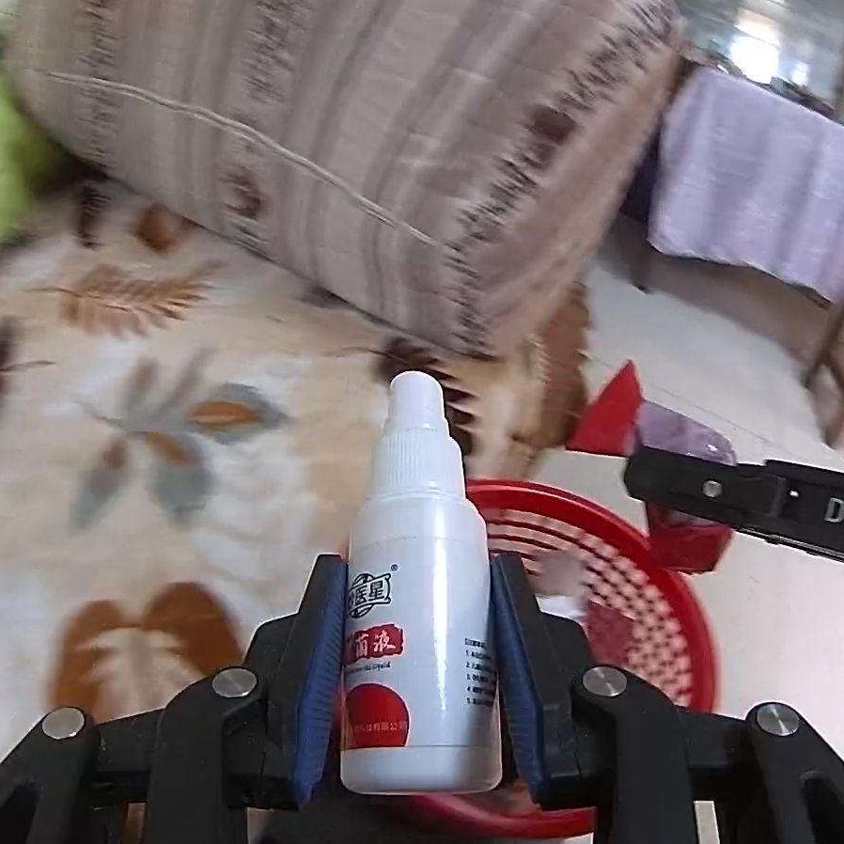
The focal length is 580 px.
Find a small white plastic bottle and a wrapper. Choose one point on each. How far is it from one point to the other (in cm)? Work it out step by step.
Small white plastic bottle: pixel (424, 643), depth ≈ 9.7 cm
Wrapper: pixel (682, 436), depth ≈ 19.0 cm
Offset in the image plane ≈ 9.8 cm
Depth offset = 19.0 - 9.7 = 9.3 cm
Distance = √(offset in the image plane² + depth offset²) = √(9.8² + 9.3²) = 13.5 cm
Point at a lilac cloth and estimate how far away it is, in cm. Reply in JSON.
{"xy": [799, 182], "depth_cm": 134.2}
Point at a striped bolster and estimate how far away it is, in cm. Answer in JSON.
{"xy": [330, 107], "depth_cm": 38.7}
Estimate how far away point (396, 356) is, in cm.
44.5
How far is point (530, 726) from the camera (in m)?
0.074
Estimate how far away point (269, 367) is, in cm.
41.0
